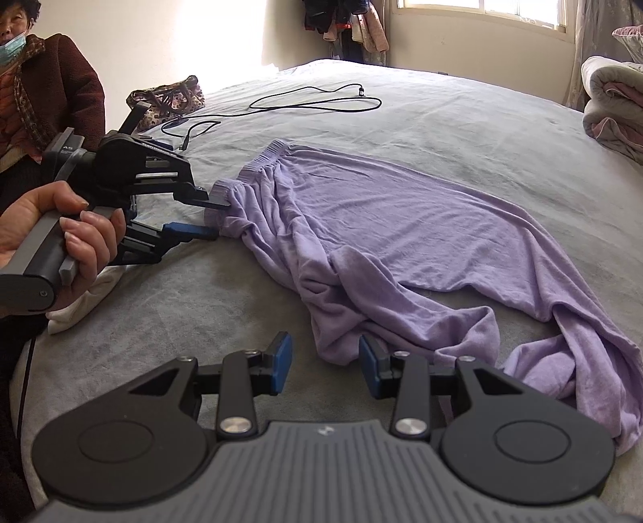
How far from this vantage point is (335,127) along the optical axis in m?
0.52

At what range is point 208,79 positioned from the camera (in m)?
1.61

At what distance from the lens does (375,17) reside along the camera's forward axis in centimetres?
173.2

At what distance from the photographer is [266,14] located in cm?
161.6

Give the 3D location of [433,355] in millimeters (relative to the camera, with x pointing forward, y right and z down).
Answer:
(157, 62, 49)

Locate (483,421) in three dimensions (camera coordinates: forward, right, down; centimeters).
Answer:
(5.3, 3.6, 3.4)

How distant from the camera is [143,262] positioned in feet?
0.84

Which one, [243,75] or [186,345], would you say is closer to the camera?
[186,345]

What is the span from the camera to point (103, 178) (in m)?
0.19

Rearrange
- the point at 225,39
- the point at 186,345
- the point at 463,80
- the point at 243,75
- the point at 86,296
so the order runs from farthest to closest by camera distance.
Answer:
the point at 243,75
the point at 225,39
the point at 463,80
the point at 86,296
the point at 186,345

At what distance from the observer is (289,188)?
0.33m

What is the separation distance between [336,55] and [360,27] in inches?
14.94

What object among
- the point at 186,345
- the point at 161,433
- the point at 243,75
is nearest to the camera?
the point at 161,433

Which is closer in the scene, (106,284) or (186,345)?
(186,345)

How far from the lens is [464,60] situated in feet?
5.61

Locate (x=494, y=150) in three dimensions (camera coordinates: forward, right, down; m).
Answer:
(0.413, 0.285, -0.195)

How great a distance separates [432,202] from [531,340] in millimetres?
183

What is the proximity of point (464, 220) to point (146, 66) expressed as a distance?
1923 millimetres

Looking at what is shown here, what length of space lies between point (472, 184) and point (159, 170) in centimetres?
34.9

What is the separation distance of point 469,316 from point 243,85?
1.36m

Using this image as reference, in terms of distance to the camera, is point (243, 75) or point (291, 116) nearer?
point (291, 116)

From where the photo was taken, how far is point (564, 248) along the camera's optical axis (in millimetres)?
234

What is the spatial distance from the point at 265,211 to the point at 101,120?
729 millimetres
